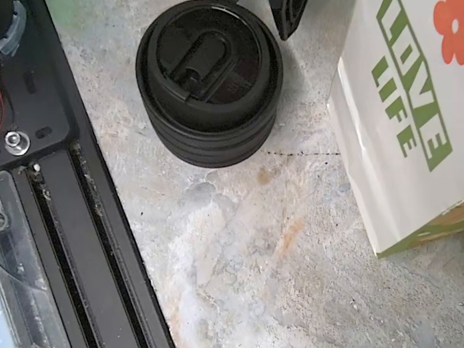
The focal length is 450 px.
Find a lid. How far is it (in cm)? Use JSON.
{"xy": [209, 58], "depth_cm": 27.2}
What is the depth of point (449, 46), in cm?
16.5
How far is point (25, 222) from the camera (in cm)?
29.9
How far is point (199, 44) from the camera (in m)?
0.27
